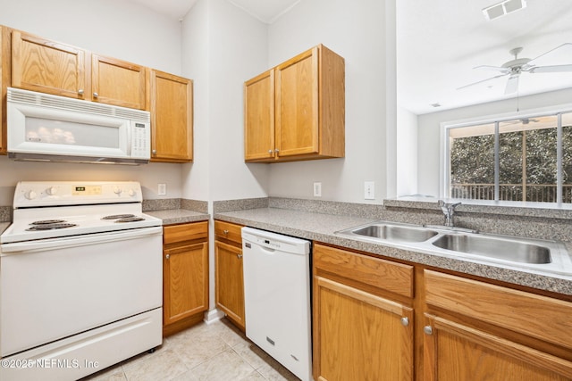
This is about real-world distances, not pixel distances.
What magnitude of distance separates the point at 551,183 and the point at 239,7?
17.5 ft

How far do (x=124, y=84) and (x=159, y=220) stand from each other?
1138 millimetres

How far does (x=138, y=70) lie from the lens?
2.04 m

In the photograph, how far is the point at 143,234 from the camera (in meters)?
1.69

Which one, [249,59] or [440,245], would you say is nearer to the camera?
[440,245]

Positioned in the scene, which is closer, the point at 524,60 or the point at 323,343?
the point at 323,343

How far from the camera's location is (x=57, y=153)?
1.67 meters

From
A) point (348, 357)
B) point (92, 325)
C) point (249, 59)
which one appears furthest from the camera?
point (249, 59)

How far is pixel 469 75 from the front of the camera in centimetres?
372

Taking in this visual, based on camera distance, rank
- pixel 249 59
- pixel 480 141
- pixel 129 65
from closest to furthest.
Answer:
pixel 129 65 < pixel 249 59 < pixel 480 141

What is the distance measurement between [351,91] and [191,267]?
1.86 m

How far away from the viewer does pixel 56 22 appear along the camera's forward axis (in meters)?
1.90

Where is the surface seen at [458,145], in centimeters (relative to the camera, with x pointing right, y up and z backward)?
(356, 92, -516)

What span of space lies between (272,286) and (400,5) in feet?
8.60

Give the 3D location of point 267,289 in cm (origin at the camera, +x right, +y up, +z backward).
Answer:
(-11, -62, -156)

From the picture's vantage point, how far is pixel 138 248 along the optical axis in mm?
1676

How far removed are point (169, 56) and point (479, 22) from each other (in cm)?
306

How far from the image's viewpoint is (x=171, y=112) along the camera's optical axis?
2.22m

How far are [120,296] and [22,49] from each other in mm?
1683

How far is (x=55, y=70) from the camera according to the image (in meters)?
1.70

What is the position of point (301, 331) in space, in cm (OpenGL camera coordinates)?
(9, -77, -137)

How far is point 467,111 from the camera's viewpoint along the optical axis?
5.06 meters
